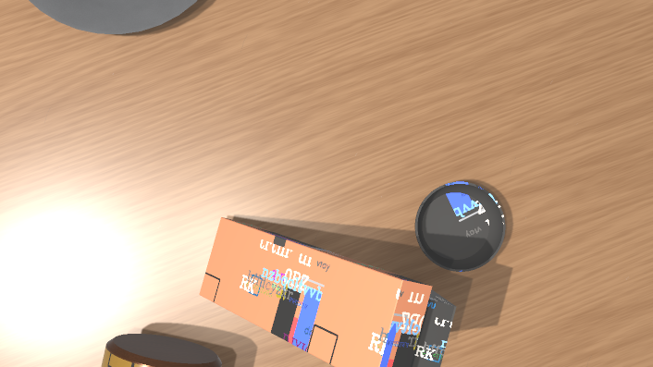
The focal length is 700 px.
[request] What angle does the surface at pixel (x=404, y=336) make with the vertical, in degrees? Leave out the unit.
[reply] 49
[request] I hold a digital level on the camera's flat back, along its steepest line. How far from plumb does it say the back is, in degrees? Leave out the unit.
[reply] 88
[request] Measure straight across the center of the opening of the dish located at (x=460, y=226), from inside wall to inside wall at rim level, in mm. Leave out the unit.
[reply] 66
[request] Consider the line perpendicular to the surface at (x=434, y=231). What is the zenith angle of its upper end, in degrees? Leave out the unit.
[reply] 0
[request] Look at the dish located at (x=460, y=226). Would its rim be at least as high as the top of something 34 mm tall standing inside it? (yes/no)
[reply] No.
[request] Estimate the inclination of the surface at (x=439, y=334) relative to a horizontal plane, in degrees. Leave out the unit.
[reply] 0
